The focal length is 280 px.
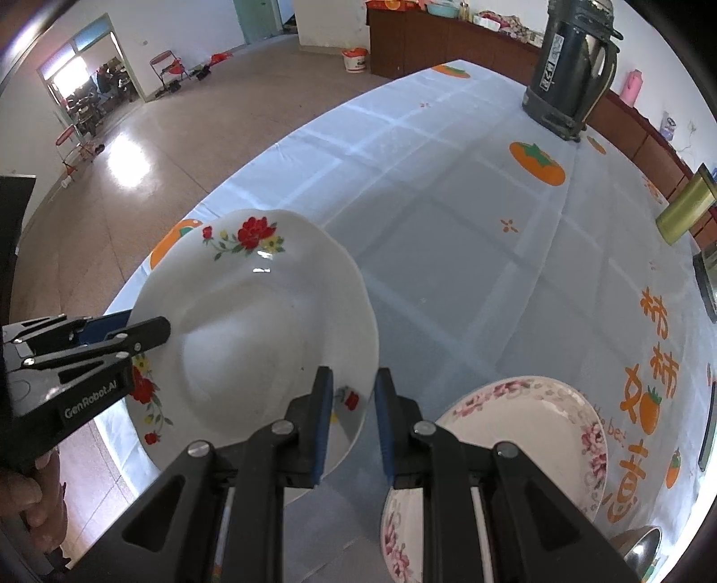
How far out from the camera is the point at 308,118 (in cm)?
169.7

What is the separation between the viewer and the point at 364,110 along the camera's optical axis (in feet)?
1.056

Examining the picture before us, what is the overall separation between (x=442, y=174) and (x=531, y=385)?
0.746ft

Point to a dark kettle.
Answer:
(569,72)

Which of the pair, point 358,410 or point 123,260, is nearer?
point 358,410

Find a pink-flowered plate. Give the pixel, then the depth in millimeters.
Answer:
[516,431], 155 millimeters

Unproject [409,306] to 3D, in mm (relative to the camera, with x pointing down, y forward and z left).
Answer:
(0, 208, -45)

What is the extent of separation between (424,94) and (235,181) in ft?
1.095

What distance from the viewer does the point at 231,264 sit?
6.65 inches

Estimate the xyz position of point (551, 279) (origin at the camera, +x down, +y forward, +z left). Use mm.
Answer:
(-26, 208, -190)

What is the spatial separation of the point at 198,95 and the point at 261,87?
1085 millimetres

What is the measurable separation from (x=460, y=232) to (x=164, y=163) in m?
2.512

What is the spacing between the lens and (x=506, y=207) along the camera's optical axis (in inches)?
9.48

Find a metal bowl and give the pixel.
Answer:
(641, 552)

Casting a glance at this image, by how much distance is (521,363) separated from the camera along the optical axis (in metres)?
0.184

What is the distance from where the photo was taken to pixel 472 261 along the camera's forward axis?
0.719ft

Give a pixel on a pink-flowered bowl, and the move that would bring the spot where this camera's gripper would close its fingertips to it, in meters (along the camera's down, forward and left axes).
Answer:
[399,538], offset (0.111, -0.002, -0.030)

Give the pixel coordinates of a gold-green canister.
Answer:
(686,206)

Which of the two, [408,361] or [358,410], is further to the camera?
[408,361]

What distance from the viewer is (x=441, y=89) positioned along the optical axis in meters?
0.352

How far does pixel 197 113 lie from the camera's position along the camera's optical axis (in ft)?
6.628

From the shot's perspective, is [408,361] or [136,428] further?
[408,361]
